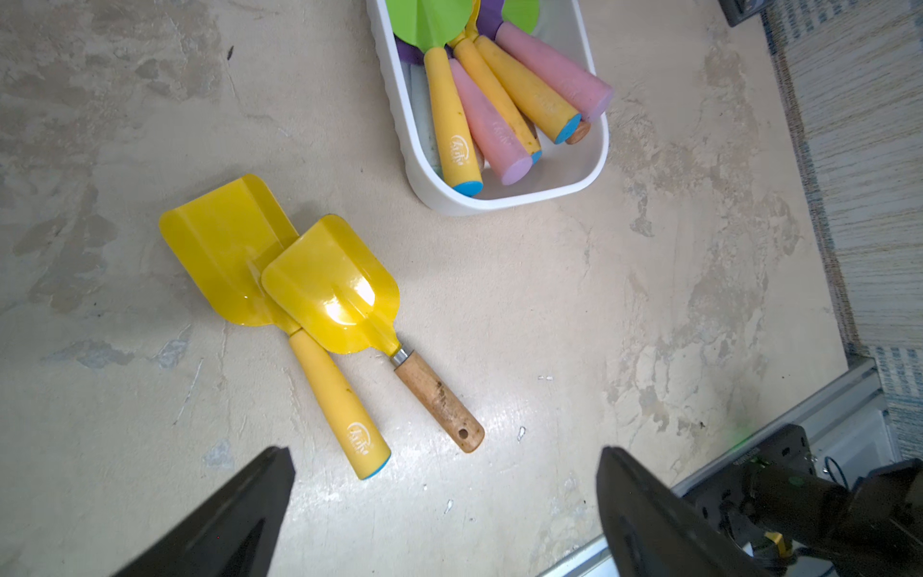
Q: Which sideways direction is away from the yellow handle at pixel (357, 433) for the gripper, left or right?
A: right
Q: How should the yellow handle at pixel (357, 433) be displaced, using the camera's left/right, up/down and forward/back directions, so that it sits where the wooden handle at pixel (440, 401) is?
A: right: 5.3 cm / up: 1.1 cm / forward: 2.4 cm
